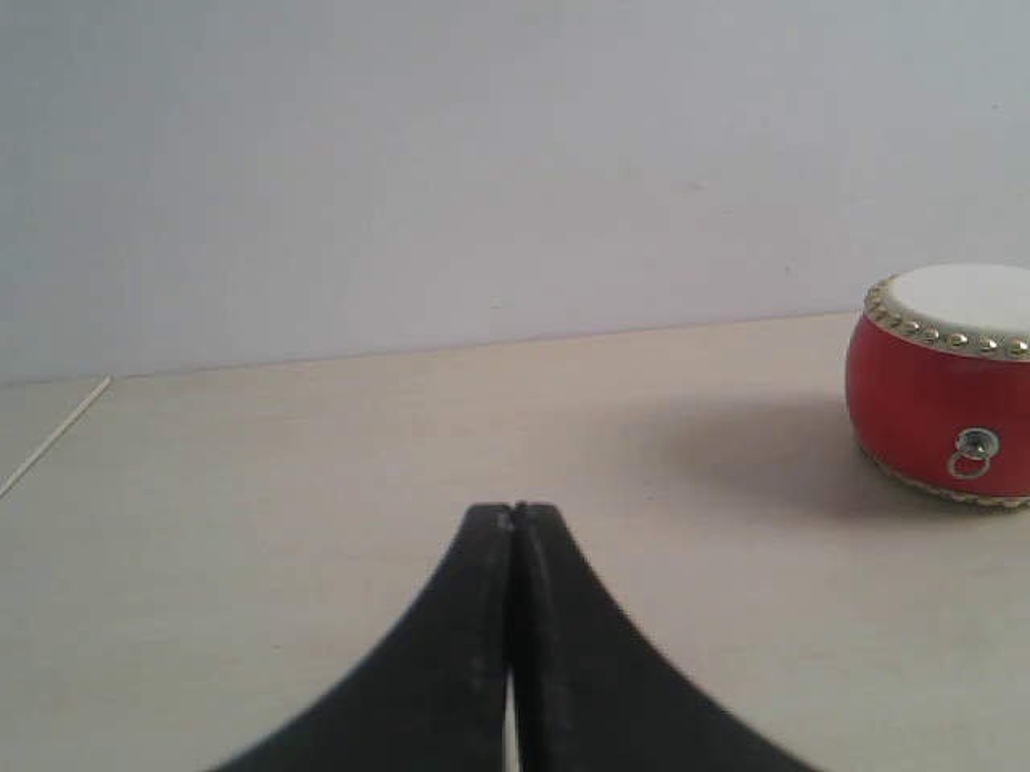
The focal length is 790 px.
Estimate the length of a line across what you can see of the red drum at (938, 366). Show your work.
Actual size ≈ 13.0 cm
Edges: (938, 266), (938, 494)
Size in the image = 494 - 266 = 228 px
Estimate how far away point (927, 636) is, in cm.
35.2
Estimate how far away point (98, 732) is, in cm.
36.1
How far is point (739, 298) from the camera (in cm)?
70.1
